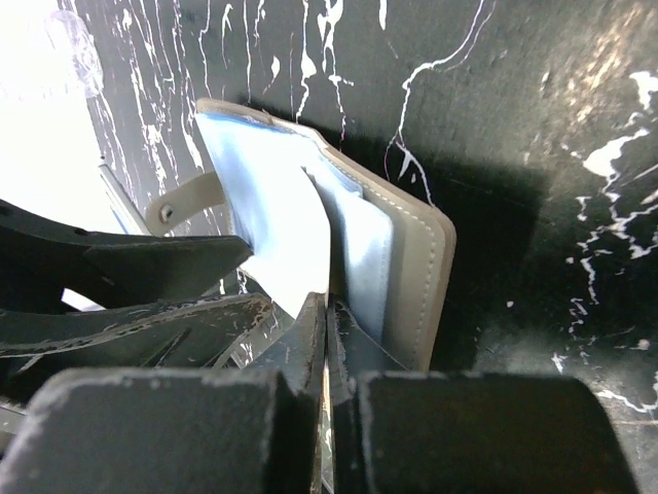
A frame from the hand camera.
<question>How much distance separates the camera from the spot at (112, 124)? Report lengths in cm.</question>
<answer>41.8 centimetres</answer>
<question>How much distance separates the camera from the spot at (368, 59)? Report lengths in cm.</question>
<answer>11.6 centimetres</answer>
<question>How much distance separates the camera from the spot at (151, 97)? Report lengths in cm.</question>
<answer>28.4 centimetres</answer>
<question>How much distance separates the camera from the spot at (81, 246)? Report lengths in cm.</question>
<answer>18.9 centimetres</answer>
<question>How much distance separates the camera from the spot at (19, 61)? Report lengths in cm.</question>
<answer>33.0 centimetres</answer>
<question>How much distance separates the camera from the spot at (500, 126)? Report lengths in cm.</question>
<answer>9.2 centimetres</answer>
